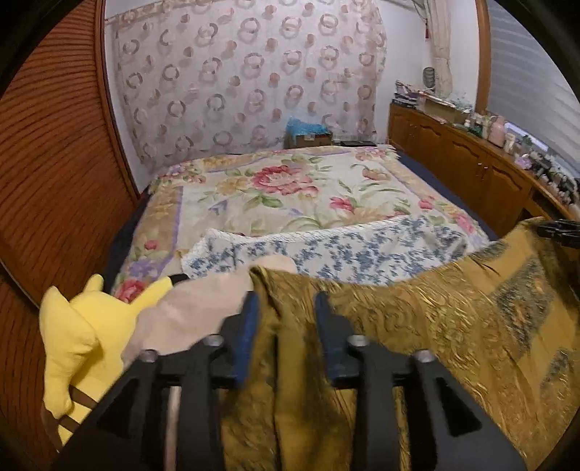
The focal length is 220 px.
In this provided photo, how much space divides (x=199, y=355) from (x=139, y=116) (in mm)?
1960

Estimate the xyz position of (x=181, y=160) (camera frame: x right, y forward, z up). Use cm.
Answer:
(-89.6, 164.4, 67.0)

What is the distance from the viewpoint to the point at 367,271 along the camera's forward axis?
54.3cm

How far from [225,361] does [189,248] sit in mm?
603

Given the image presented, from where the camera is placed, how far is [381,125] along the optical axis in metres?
1.814

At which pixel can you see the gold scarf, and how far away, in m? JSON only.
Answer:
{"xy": [417, 326], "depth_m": 0.138}

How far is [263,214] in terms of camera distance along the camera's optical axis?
753 millimetres

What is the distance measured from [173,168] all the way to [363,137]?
1651 mm

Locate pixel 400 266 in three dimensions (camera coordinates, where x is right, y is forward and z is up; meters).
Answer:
(0.293, 0.521, -0.068)

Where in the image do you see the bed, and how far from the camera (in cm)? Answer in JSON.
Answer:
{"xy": [290, 192], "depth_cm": 86.2}

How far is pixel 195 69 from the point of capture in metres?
1.188

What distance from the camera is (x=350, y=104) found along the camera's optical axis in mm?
1611

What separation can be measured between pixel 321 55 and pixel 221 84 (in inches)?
32.55

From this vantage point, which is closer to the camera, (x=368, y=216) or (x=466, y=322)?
(x=466, y=322)

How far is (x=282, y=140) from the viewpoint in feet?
5.783

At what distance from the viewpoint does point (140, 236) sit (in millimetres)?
593

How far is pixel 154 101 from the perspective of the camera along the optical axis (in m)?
1.244

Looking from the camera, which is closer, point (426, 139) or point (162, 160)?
point (426, 139)

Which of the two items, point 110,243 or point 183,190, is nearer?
point 110,243
